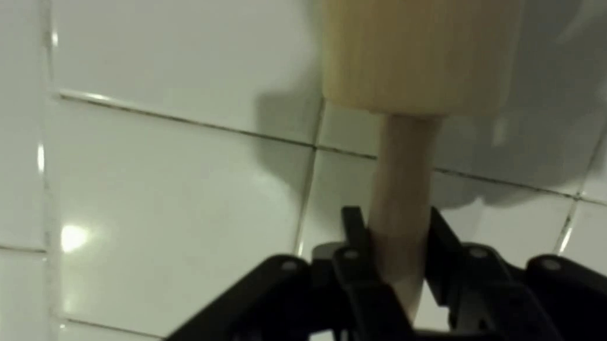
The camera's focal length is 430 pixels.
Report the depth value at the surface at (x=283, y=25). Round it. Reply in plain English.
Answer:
Around 17 cm.
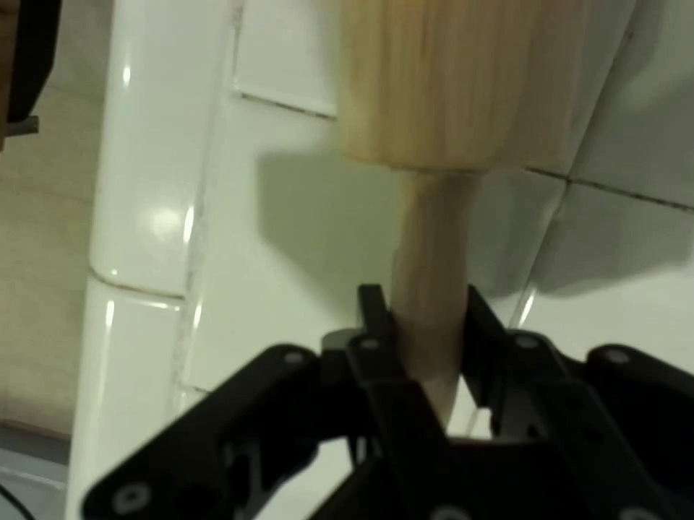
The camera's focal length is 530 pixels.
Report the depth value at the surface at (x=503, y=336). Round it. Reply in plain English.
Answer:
Around 14 cm.
